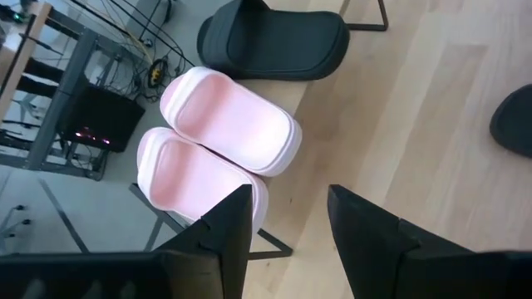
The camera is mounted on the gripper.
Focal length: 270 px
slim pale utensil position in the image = Can't see any slim pale utensil
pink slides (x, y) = (224, 145)
